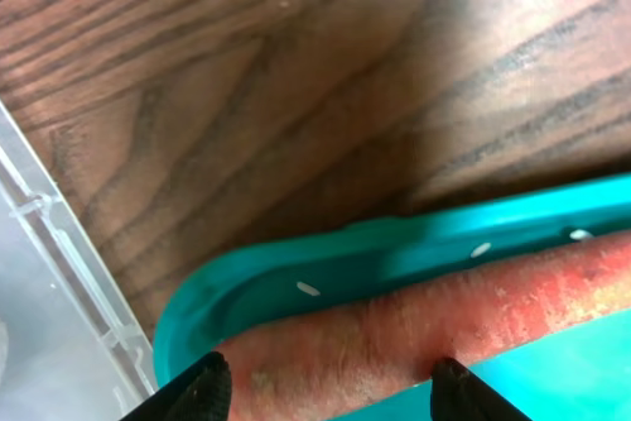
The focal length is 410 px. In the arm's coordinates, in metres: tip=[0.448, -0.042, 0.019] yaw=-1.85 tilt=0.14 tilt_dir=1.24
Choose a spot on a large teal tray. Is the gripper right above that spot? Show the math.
Large teal tray: pixel (622, 383)
Spot straight below the gripper: (328, 373)
Offset right in the picture ≈ 0.079 m
Offset up in the picture ≈ -0.016 m
Picture right, in the arm's axes = (cos(yaw), sin(yaw)) = (cos(-1.85), sin(-1.85)) = (-0.276, -0.961)
Picture up, in the arm's axes = (-sin(yaw), cos(yaw)) = (0.961, -0.276)
Move = offset right * picture right + offset up * picture up = 0.079 * (-0.276, -0.961) + (-0.016) * (0.961, -0.276) = (-0.037, -0.072) m
Target = tip + move = (0.448, -0.042) + (-0.037, -0.072) = (0.411, -0.114) m
Length of the move = sqrt((-0.037)^2 + (-0.072)^2) = 0.081 m
Lined up (within 0.02 m)? 0.081 >= 0.02, so no
